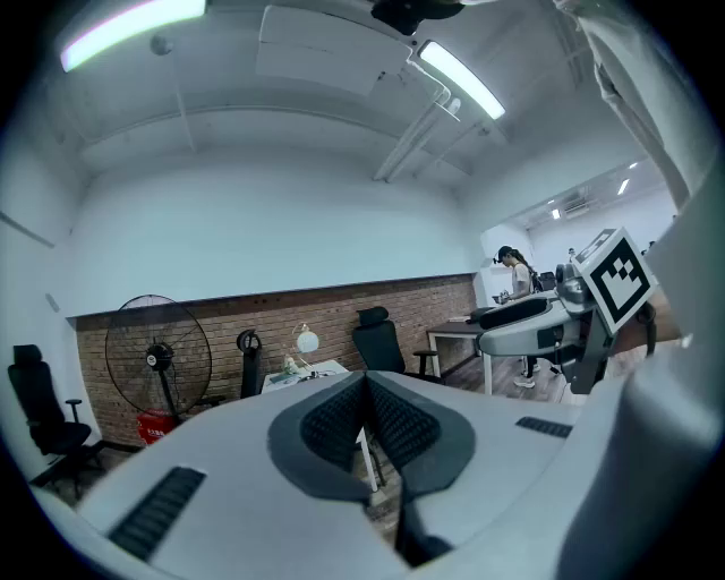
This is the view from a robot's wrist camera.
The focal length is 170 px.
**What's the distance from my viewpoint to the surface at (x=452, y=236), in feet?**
8.2 ft

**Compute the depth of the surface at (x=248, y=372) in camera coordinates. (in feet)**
3.2 ft

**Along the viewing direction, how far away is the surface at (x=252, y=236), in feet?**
4.2 ft

